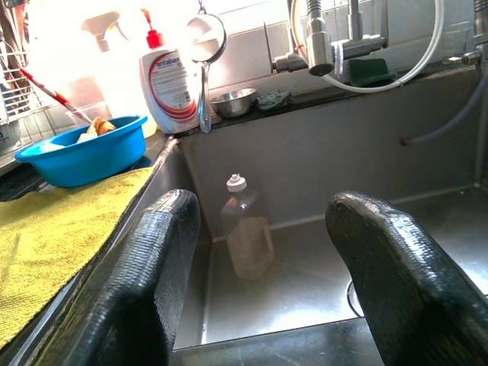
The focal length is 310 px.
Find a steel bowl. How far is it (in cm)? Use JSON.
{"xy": [232, 104], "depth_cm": 50.4}
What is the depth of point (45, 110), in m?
0.51
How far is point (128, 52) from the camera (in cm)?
49.4
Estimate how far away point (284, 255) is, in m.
0.54
